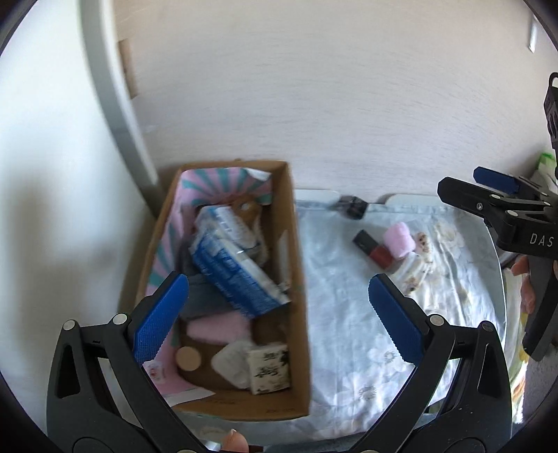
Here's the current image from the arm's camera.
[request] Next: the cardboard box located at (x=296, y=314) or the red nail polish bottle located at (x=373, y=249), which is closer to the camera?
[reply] the cardboard box
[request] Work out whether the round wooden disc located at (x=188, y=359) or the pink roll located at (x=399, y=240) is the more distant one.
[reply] the pink roll
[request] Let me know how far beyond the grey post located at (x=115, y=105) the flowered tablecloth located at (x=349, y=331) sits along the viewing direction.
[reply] 10 centimeters
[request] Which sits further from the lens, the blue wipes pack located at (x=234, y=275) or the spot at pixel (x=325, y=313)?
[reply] the spot at pixel (x=325, y=313)
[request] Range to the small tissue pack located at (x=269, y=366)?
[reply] 22 centimeters
